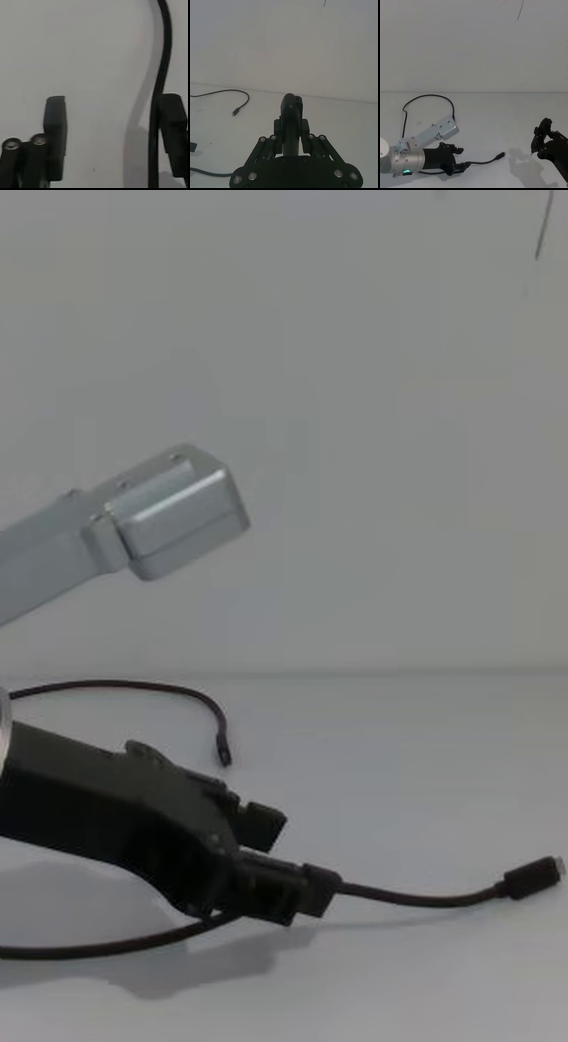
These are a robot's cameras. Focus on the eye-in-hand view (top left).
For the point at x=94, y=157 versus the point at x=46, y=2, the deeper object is the point at x=46, y=2.
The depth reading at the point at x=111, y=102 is 0.197 m.
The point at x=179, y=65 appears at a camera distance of 0.207 m.
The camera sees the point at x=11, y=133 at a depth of 0.189 m.
